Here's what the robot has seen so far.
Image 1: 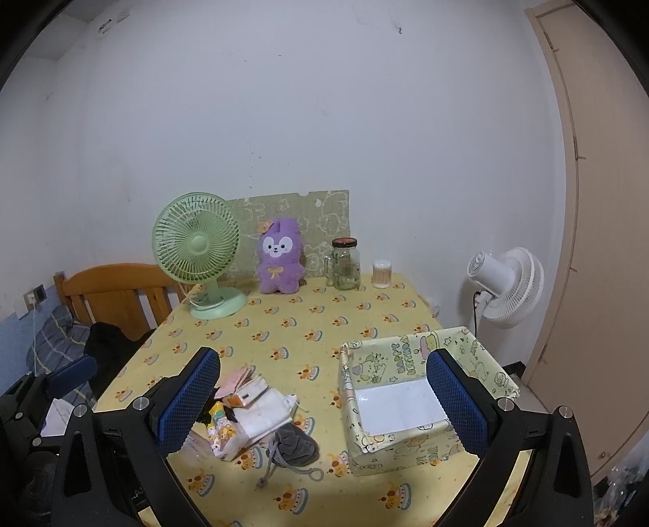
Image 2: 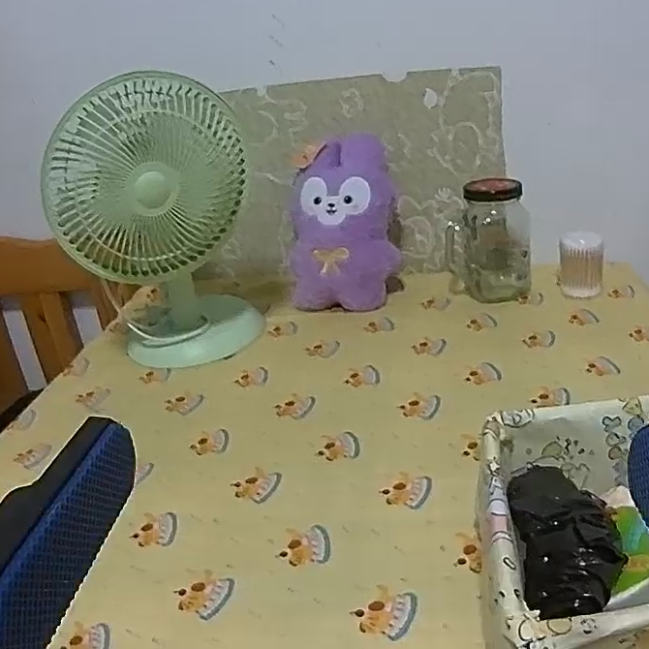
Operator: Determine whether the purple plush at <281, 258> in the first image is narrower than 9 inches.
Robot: yep
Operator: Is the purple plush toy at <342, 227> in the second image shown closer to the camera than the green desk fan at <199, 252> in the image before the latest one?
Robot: nope
